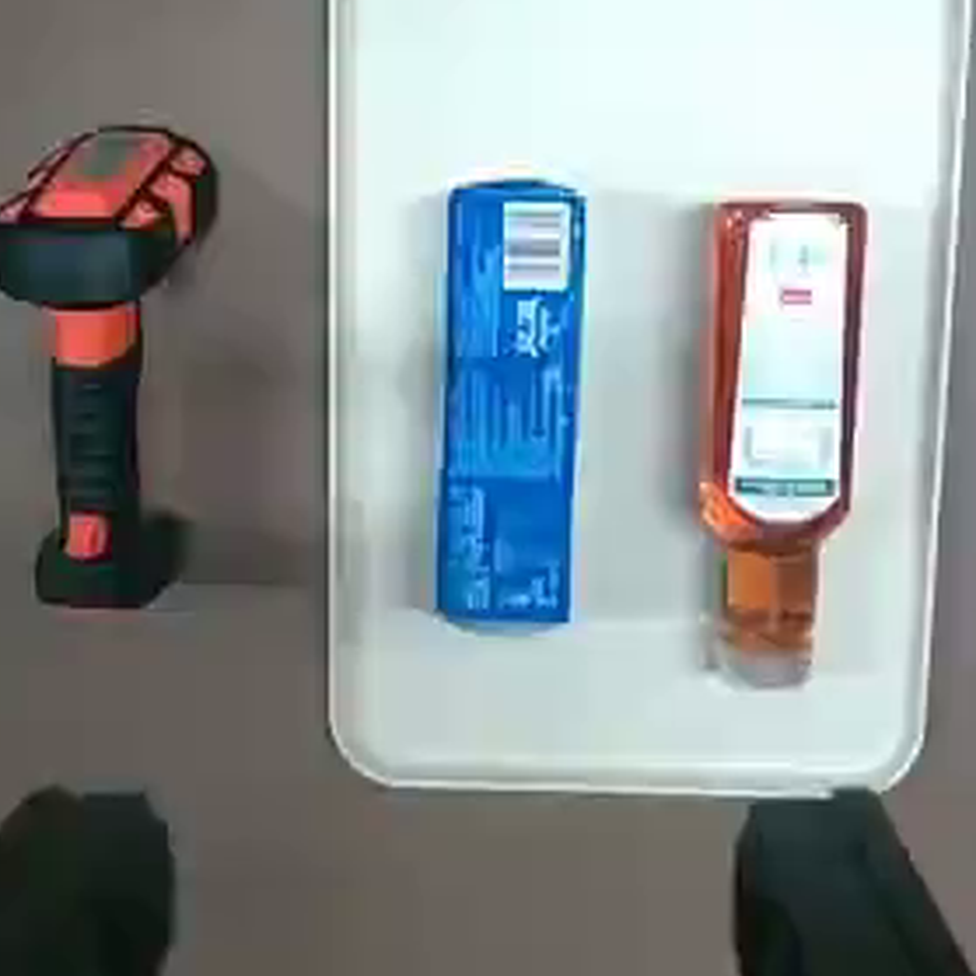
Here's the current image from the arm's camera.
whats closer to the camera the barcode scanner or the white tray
the barcode scanner
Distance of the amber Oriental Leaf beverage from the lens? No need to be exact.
529 millimeters
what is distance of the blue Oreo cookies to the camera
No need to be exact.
535 millimeters
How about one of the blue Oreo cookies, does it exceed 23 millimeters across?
yes
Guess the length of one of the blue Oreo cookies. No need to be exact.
177 millimeters
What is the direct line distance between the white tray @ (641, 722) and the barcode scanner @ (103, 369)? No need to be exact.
281 millimeters
